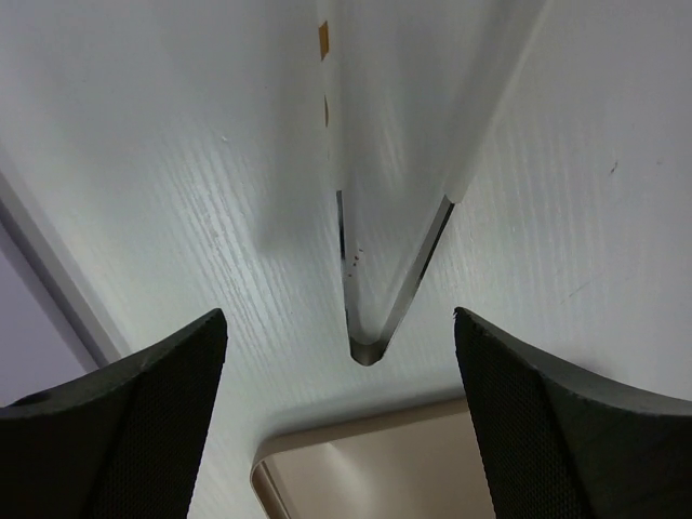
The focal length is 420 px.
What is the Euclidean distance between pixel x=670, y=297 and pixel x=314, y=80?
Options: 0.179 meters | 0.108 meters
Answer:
0.179 meters
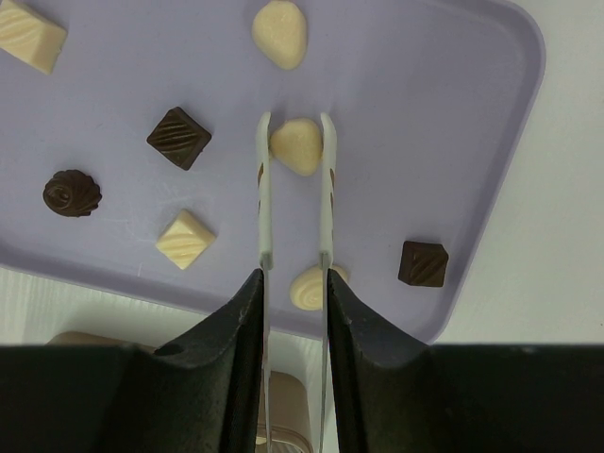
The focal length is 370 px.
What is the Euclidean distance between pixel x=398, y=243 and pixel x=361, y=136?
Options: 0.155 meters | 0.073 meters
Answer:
0.073 meters
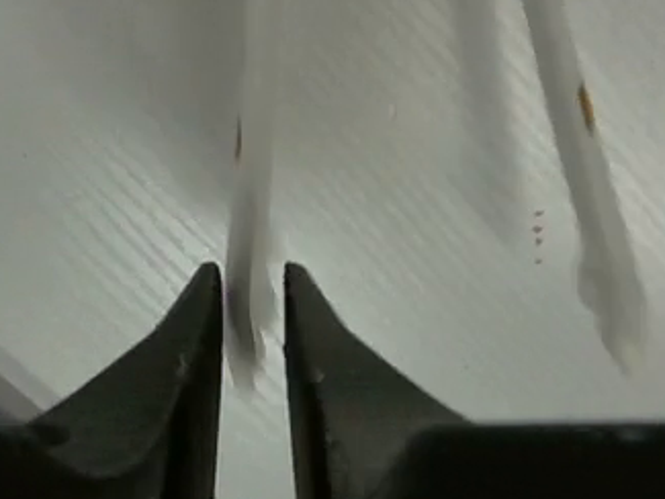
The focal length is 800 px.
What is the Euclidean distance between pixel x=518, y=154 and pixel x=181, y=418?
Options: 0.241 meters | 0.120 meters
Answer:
0.120 meters
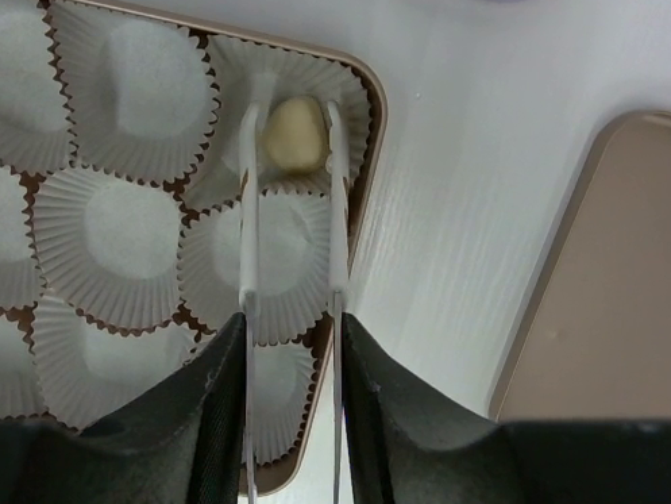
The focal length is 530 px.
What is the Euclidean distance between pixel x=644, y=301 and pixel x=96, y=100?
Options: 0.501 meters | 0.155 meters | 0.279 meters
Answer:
0.279 meters
